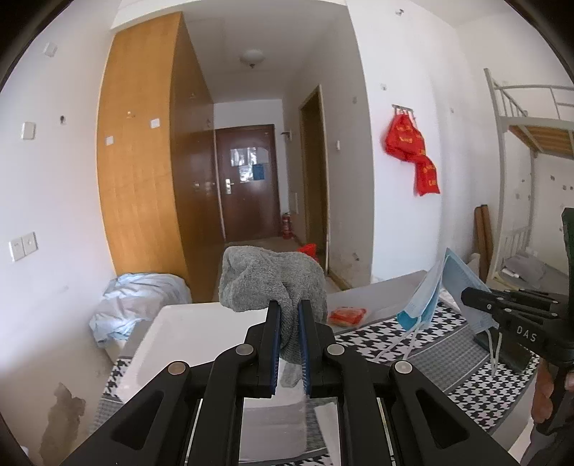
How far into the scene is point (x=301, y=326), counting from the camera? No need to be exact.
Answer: Roughly 9 centimeters.
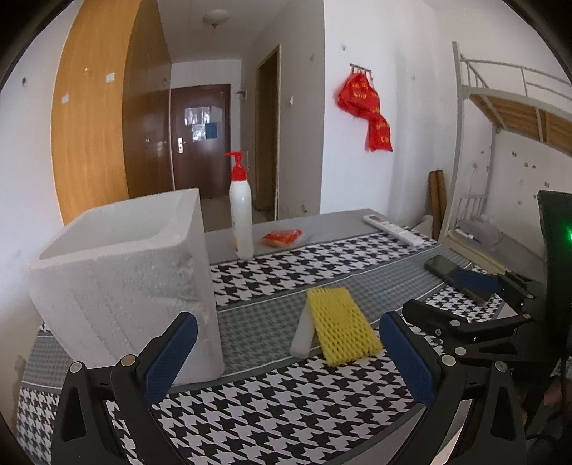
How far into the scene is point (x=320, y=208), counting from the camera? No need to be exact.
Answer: Roughly 153 centimeters.
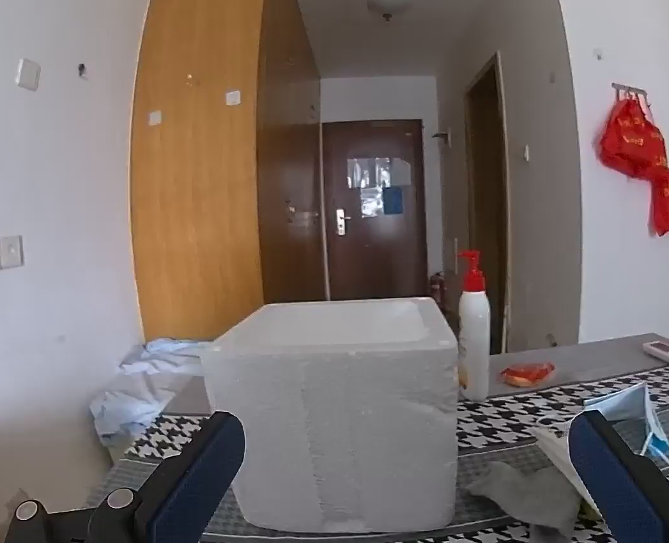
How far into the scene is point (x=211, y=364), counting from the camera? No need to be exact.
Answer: Roughly 26 centimeters.
